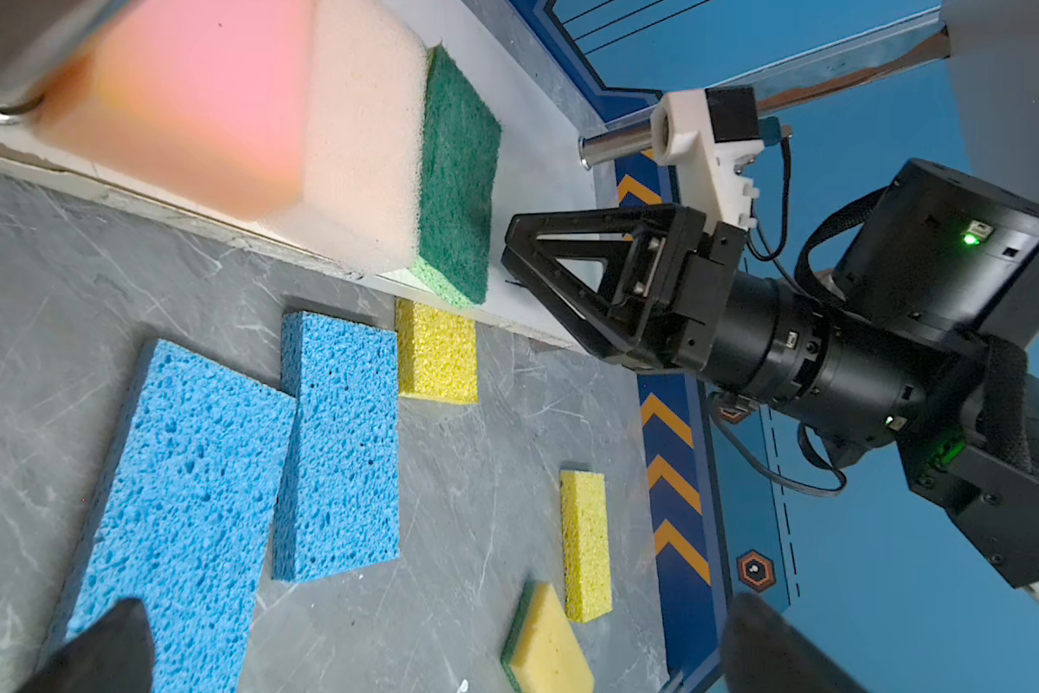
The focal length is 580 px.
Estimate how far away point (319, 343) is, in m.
0.303
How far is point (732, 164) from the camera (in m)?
0.297
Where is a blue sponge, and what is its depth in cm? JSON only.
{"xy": [337, 503], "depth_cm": 29.6}
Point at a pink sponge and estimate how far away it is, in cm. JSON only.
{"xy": [181, 102], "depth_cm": 16.3}
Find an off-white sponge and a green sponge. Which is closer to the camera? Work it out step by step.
Off-white sponge: pixel (349, 217), depth ≈ 22.4 cm
Green sponge: pixel (458, 131), depth ≈ 31.8 cm
Compare the depths: 22.4 < 31.8
Closer: off-white sponge
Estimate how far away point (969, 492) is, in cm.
24.9
